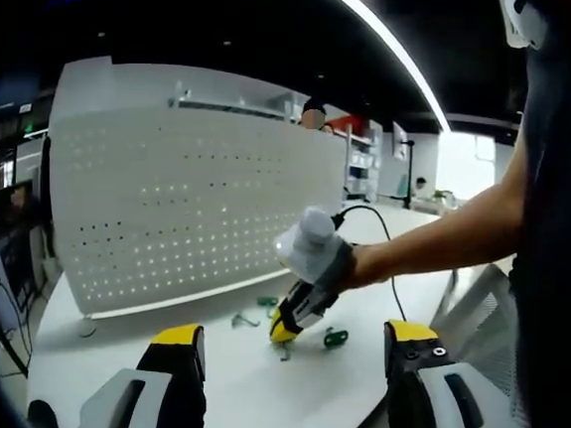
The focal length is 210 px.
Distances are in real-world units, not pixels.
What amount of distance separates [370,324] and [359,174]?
4246 millimetres

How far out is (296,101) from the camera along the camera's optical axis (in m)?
2.896

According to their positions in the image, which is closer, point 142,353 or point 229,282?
point 142,353

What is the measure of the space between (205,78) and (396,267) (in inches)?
126.43

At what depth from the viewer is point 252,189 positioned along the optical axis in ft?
1.426

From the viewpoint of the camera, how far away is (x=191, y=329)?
0.302ft

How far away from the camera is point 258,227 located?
1.514 ft

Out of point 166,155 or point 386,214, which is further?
point 386,214

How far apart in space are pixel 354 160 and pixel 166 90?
351.4cm

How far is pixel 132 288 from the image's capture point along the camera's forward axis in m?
0.301

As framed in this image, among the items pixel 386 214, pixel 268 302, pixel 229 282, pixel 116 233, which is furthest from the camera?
pixel 386 214

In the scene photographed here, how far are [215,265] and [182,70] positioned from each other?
9.908 feet

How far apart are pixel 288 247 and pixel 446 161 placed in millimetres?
5712

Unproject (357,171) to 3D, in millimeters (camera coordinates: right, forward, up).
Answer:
(1497, 4149, 903)

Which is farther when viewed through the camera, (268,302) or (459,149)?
(459,149)

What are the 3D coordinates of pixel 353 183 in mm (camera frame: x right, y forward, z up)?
(1359, 4090, 635)

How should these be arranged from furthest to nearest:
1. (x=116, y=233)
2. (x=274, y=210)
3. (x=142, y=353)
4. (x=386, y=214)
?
(x=386, y=214) → (x=274, y=210) → (x=116, y=233) → (x=142, y=353)

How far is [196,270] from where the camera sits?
0.384 m

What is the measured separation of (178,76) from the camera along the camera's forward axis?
7.044 ft

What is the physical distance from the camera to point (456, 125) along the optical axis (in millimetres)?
3621

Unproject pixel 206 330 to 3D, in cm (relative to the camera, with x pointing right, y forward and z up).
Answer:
(-13.8, 30.3, -19.6)

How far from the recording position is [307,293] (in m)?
0.267

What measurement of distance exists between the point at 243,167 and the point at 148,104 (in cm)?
265.9
